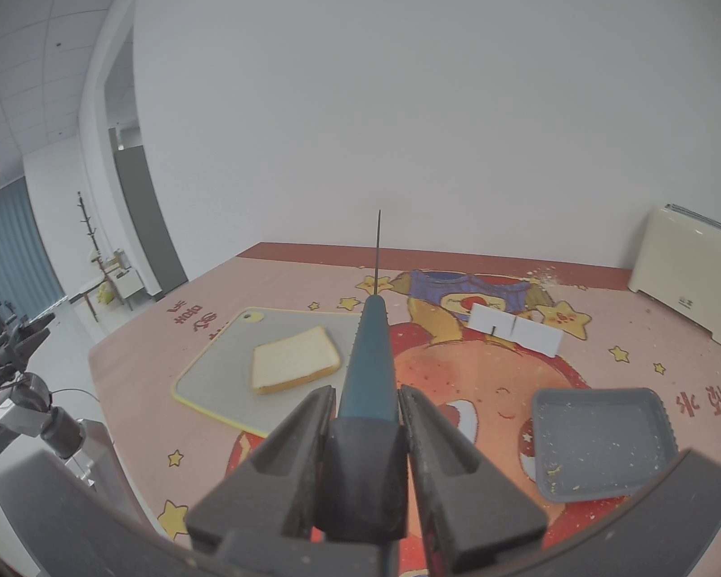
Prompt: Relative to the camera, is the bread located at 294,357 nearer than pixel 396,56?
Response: Yes.

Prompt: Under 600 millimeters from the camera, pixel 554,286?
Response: Yes.

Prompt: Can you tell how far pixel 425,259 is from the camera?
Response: 48.2 centimeters.

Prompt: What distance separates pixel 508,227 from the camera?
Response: 40.9 centimeters.

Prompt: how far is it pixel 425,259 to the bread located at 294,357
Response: 33.4 centimeters.

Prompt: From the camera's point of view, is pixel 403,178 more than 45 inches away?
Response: No.

